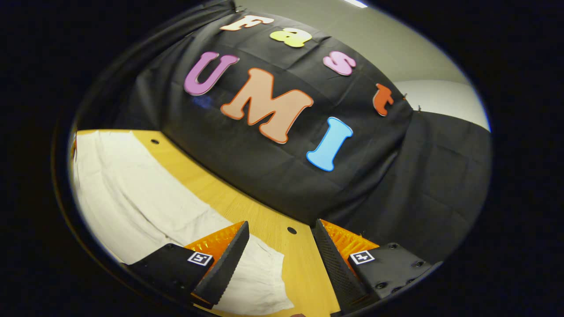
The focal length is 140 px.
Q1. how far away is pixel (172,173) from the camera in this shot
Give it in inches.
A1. around 18 inches

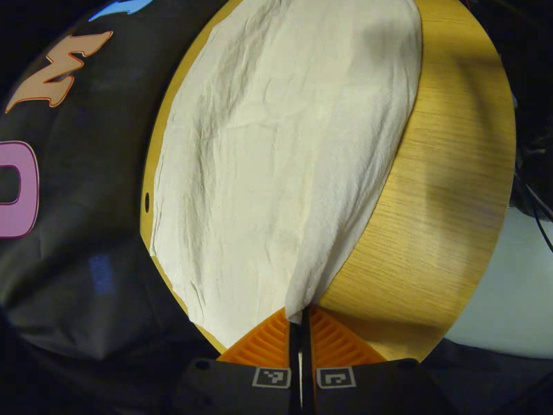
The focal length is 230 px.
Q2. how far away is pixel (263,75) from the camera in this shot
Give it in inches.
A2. around 7 inches

